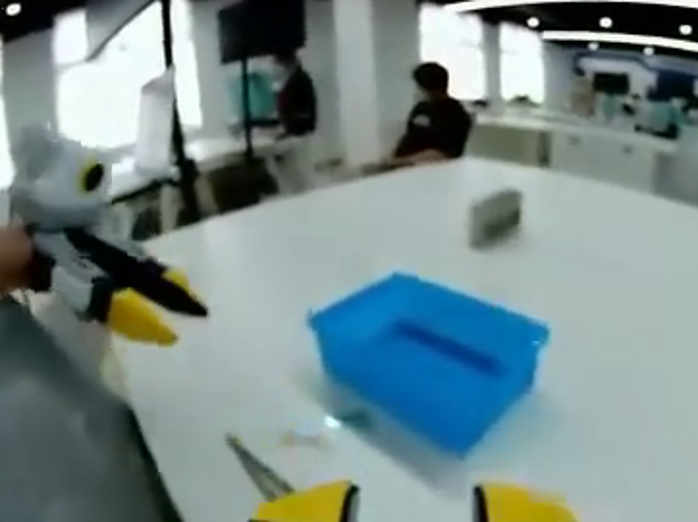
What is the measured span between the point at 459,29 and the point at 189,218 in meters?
5.192

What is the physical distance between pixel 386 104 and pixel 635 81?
3.311 m

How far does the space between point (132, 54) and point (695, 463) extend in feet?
14.888

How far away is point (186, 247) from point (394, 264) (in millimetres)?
394

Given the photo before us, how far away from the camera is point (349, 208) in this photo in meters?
0.824

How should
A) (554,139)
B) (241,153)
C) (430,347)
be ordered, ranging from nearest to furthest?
(430,347) < (241,153) < (554,139)

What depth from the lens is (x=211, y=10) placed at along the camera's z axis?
3580 mm

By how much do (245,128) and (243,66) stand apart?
1.051ft

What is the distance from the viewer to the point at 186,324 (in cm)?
45.6

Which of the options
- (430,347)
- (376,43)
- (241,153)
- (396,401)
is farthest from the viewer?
(376,43)

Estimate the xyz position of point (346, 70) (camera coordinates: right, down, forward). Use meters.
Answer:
(-0.085, -1.991, 3.947)

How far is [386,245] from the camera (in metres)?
0.624

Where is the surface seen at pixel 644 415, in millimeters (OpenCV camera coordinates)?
(234, 124, 247)

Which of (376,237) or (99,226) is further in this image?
(376,237)

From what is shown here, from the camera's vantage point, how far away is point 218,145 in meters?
2.437

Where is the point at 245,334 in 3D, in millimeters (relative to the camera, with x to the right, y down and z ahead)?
(-113, 77, 428)

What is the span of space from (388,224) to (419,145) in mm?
1668

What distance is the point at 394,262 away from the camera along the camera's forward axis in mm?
562

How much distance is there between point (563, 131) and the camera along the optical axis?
2445 millimetres

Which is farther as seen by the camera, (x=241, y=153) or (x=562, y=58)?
(x=562, y=58)

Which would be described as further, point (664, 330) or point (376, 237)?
point (376, 237)

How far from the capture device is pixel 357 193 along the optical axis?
931 millimetres

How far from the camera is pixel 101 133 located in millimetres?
3374
